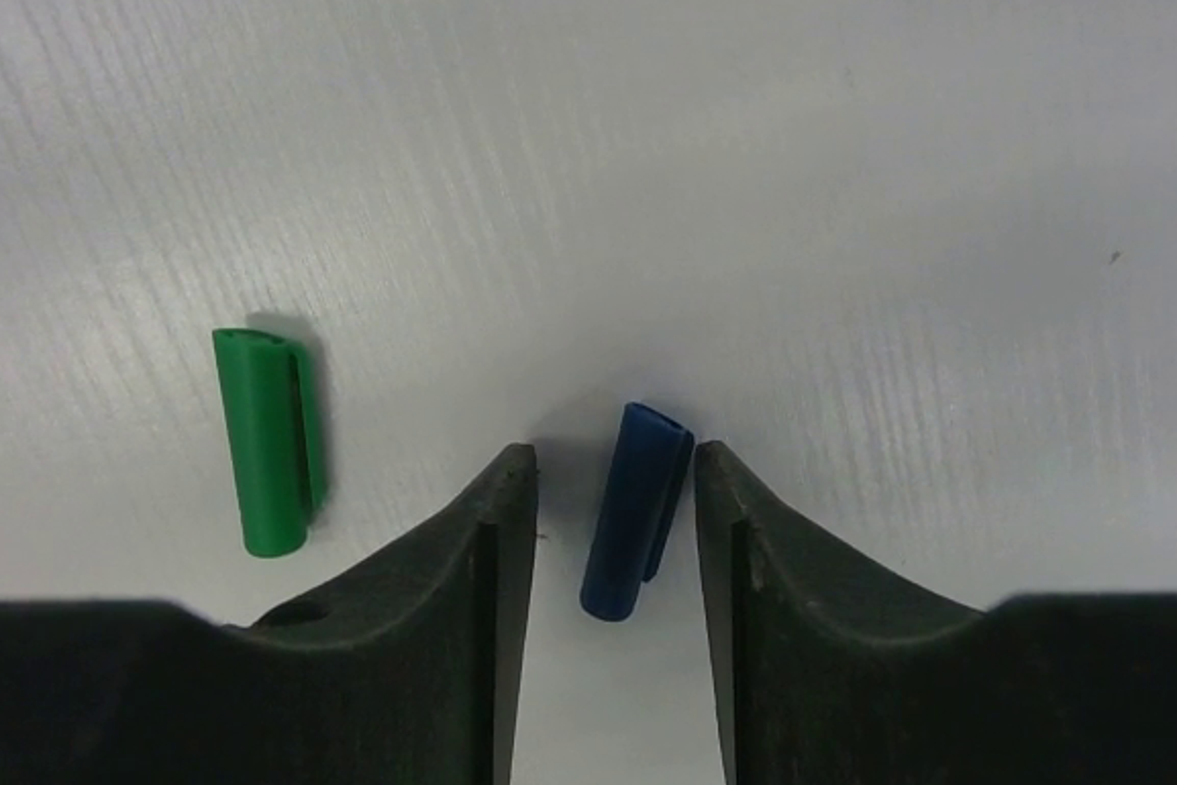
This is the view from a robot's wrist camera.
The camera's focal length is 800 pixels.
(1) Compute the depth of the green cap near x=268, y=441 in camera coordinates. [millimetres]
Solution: ~138 mm
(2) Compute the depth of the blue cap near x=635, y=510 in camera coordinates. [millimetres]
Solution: ~147 mm
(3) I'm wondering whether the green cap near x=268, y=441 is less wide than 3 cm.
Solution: Yes
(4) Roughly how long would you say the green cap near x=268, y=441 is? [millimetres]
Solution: ~41 mm
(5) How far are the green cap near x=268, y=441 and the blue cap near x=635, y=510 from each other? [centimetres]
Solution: ~6.6 cm
